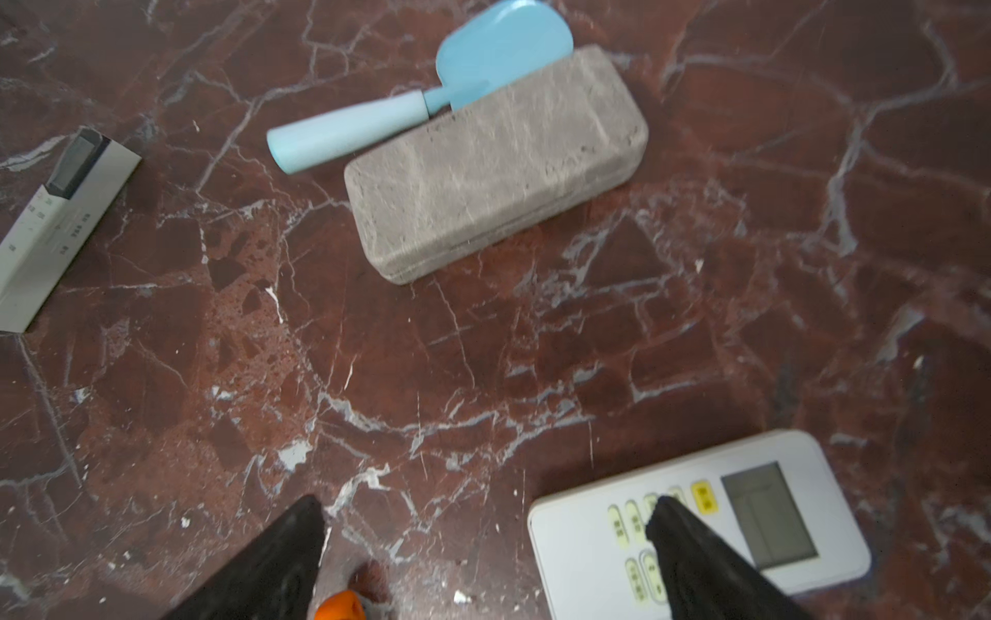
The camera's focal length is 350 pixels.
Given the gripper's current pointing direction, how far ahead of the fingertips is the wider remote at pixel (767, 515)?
0.037 meters
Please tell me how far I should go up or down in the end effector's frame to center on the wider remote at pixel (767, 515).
down: 0.057 meters
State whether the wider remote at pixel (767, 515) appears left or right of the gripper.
right
